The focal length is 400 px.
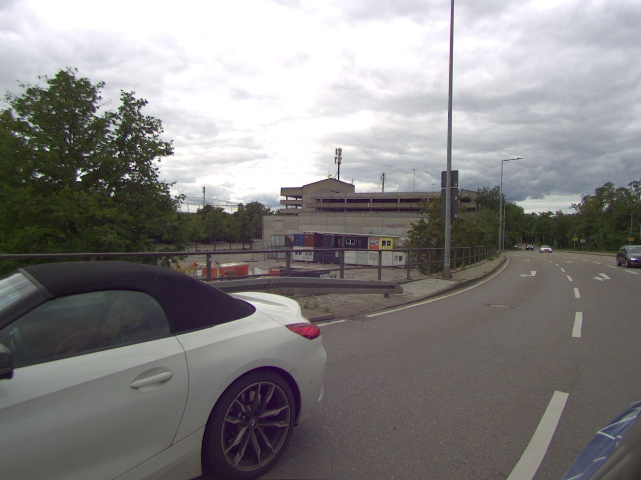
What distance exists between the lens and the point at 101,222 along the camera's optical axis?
16.6 m

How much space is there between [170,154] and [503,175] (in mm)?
42946

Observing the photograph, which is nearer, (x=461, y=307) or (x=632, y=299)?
(x=461, y=307)

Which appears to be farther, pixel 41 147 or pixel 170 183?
pixel 170 183

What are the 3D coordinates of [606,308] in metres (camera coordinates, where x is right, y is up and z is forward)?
(6.48, -1.49, 9.60)

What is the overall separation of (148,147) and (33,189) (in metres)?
4.87

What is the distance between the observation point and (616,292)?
12.8 meters

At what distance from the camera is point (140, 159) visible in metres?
16.7

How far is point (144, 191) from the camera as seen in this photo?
58.0 ft

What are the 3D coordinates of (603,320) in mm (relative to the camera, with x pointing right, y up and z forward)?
(5360, -1467, 8012)

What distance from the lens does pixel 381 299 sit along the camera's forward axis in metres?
9.59

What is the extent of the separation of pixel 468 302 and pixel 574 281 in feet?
27.7

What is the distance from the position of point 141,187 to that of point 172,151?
7.17ft

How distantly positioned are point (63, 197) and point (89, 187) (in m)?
2.57

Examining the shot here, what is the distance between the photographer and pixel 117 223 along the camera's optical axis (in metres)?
15.8

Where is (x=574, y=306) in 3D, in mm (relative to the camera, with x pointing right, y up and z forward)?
(5907, -1494, 9785)

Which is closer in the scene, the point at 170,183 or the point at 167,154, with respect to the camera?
the point at 167,154

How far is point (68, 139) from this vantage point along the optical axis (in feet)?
53.0

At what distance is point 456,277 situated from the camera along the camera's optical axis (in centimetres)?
1489

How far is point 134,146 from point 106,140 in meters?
1.35

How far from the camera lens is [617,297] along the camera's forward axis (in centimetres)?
1164

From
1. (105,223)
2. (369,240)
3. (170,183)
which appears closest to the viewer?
(105,223)

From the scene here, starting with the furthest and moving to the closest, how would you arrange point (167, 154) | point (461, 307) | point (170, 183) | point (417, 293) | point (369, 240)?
1. point (369, 240)
2. point (170, 183)
3. point (167, 154)
4. point (417, 293)
5. point (461, 307)
